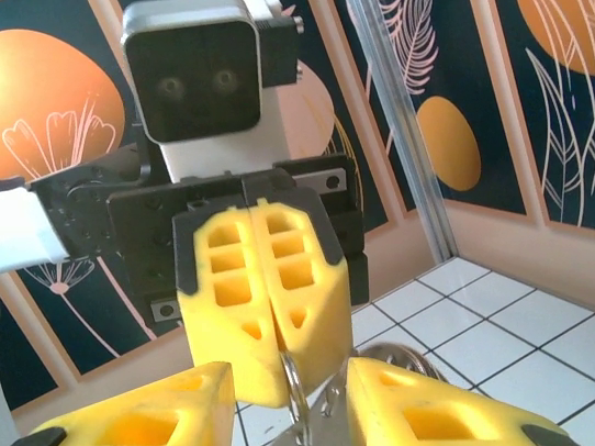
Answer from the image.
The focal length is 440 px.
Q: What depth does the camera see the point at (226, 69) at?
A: 0.143 meters
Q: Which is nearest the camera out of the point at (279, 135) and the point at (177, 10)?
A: The point at (177, 10)
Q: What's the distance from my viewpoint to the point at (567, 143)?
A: 0.549 meters
